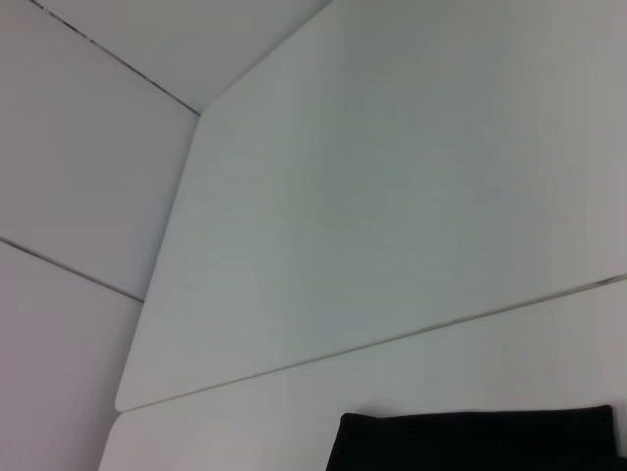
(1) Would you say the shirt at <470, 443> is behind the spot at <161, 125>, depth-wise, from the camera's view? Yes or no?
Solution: no
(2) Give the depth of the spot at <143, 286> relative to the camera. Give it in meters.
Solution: 0.938
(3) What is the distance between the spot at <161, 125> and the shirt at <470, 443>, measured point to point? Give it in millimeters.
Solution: 820
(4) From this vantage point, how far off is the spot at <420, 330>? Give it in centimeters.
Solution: 48.2
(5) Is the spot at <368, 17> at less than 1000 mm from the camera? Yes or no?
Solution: yes
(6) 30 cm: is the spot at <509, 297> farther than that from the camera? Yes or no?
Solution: yes
